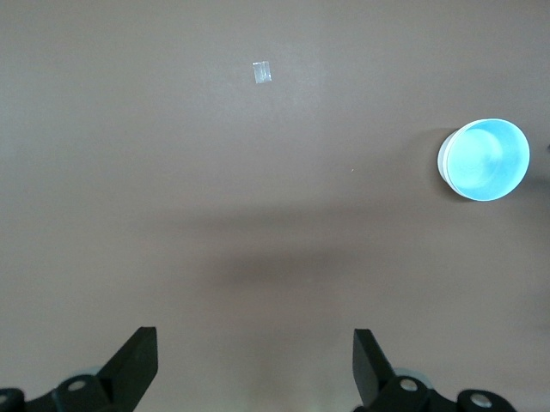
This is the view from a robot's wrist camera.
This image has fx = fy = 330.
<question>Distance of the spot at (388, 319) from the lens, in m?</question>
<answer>About 0.601 m.</answer>
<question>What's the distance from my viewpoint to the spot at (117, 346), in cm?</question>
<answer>About 61.2 cm.</answer>
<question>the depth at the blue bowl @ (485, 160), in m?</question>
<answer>About 0.532 m.</answer>
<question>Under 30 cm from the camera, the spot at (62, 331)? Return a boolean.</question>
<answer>False</answer>
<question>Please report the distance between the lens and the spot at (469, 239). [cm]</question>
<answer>About 56.8 cm.</answer>
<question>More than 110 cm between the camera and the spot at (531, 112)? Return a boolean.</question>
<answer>False</answer>
